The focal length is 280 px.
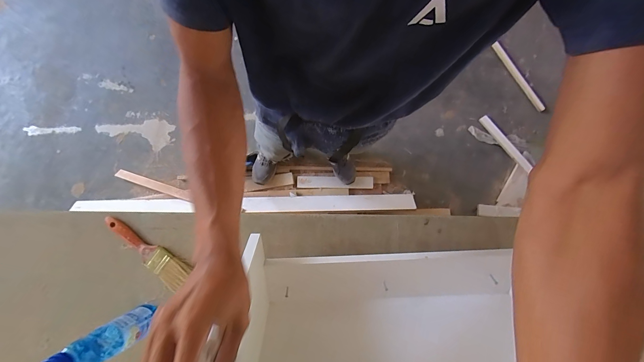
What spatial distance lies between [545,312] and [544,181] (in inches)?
3.95

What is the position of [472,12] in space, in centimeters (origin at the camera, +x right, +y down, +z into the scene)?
(13.9, -15.6, 26.0)

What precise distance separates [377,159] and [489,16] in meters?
1.157

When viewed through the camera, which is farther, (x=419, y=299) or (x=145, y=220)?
(x=145, y=220)

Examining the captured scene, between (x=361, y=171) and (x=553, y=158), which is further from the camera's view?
(x=361, y=171)

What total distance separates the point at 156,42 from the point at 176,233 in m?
1.307

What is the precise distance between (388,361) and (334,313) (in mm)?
146

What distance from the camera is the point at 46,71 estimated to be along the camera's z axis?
1424mm

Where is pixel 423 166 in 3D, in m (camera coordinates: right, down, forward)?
(0.502, -0.070, 1.388)

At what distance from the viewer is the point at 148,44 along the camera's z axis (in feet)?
4.735

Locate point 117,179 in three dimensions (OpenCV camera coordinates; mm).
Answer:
(-999, -7, 1368)

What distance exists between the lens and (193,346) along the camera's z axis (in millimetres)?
245

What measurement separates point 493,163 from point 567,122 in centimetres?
130.5

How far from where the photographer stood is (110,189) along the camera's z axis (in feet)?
4.441

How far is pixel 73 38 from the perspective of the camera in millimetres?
1446

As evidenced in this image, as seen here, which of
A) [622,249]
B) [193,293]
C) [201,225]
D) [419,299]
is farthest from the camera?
[419,299]

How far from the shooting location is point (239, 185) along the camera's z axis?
356 mm

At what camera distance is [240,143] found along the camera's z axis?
0.365 m

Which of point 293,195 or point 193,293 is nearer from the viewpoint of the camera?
point 193,293

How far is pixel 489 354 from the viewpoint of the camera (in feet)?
1.338

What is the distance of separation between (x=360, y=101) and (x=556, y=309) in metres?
0.326

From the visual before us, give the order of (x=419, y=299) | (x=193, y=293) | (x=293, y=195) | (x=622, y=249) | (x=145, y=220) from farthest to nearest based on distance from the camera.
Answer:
(x=293, y=195), (x=145, y=220), (x=419, y=299), (x=193, y=293), (x=622, y=249)

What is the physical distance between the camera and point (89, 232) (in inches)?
23.87
